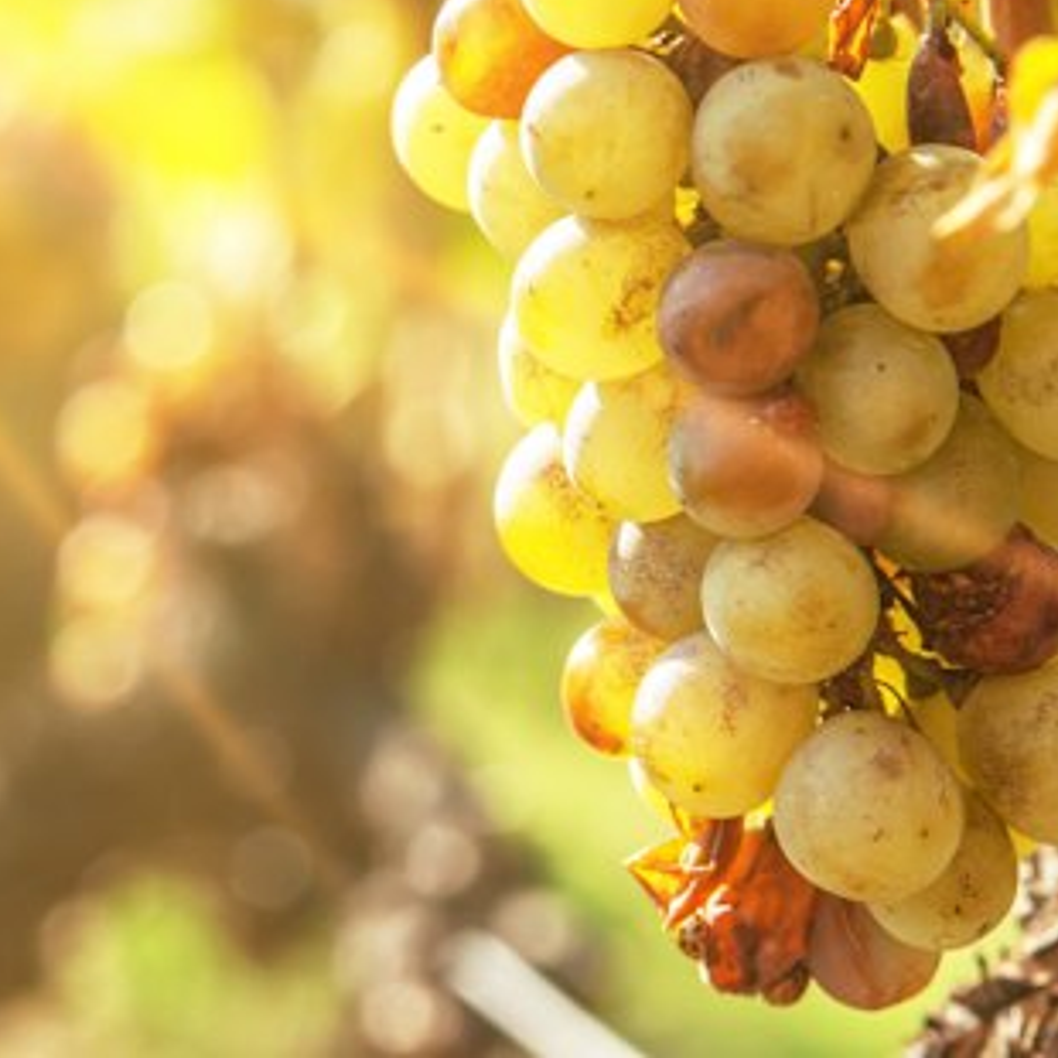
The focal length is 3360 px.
(1) What's the range from the camera to the grape cluster at [793, 394]? No need to be exact.
Solution: 0.27 metres
(2) How far does the yellow grape at [551, 520] lie from the point of view of this shot? No need to be exact.
Solution: 0.29 metres
(3) Give me the range from the camera to the spot at [790, 346]. No need to be exact.
Solution: 0.27 metres
(4) Could you tell me how far apart the grape cluster at [793, 394] and the spot at [725, 667] really are? No need to be exact.
Solution: 0.02 metres
(5) How far does the camera sit from the spot at [725, 667]? No need to be exact.
Solution: 0.28 metres
